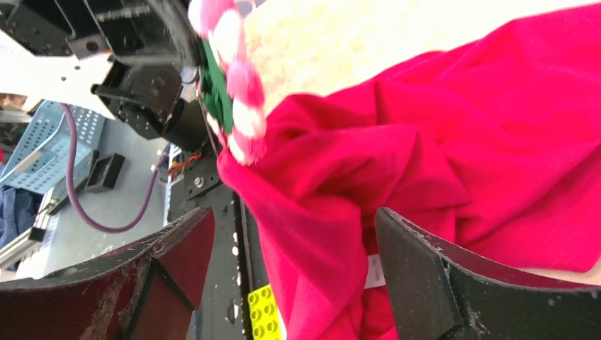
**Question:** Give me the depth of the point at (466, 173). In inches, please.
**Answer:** Approximately 8.7 in.

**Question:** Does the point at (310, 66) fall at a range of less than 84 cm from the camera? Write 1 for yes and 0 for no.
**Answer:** 1

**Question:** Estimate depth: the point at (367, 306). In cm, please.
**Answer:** Approximately 23.4 cm.

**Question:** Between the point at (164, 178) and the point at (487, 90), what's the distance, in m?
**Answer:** Approximately 0.440 m.

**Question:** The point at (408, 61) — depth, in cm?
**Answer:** Approximately 30.7 cm.

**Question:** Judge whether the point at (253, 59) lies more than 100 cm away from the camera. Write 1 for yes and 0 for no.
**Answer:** 0

